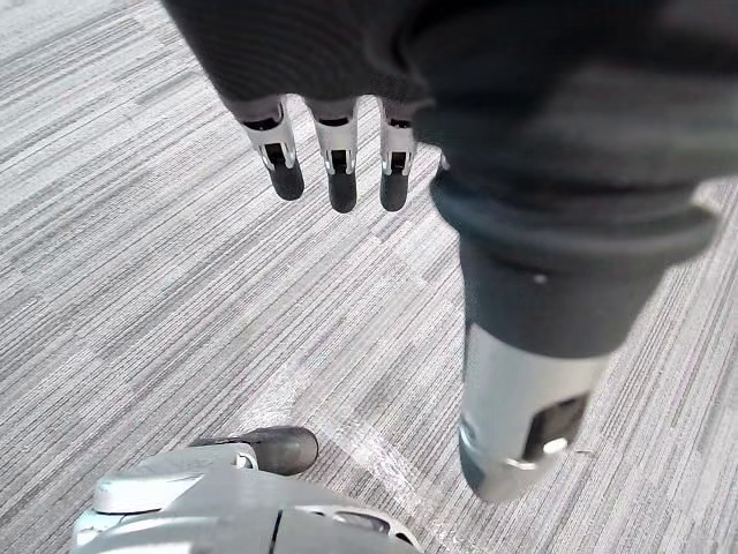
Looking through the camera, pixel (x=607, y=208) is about 2.2 in away.
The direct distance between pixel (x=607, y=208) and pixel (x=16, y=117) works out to 35.4 in.
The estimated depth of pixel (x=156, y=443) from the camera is 19.1 in.
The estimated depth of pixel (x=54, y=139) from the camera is 23.3 in.
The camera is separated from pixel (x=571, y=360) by 2.9 in.
